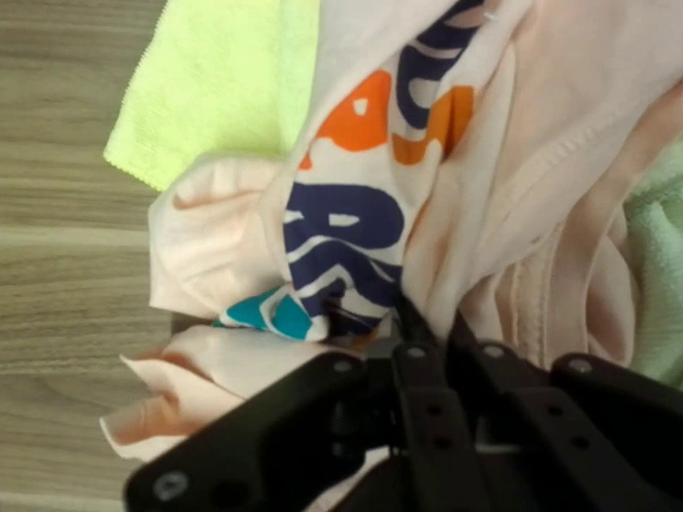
pixel [23, 39] distance to camera:
245 millimetres
pixel [19, 279] / pixel [553, 116] distance:
268 millimetres
pixel [155, 374] z distance from camera:
221 millimetres
Euclidean distance pixel [155, 374] to pixel [14, 168]:
134 millimetres
pixel [14, 168] distance from lens:
261 millimetres
further back: pixel [19, 279] or pixel [442, 163]:
pixel [19, 279]
greater camera distance (pixel [600, 475], pixel [553, 116]):
pixel [553, 116]
